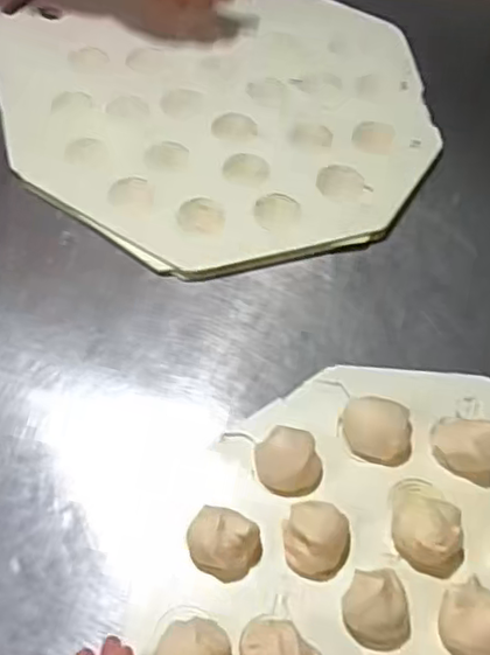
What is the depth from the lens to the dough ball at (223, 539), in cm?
49.7
